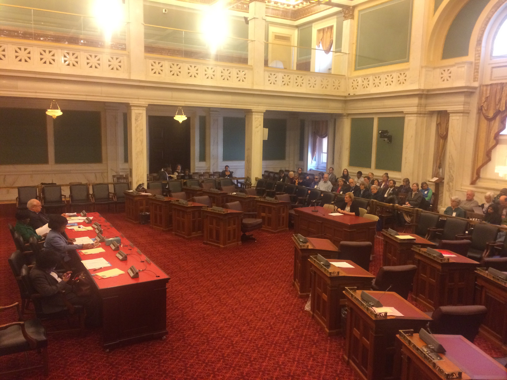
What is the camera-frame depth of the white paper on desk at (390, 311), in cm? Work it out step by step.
Opposite edges: (372, 307), (403, 315)
Physical size across the line of sight ≈ 31.7 cm
Size in the image = sqrt((403 - 372)^2 + (315 - 307)^2) = 32 px
Focal length ≈ 400 px
Depth = focal length * physical size / size in the image = 400 * 31.7 / 32 = 396.2 cm
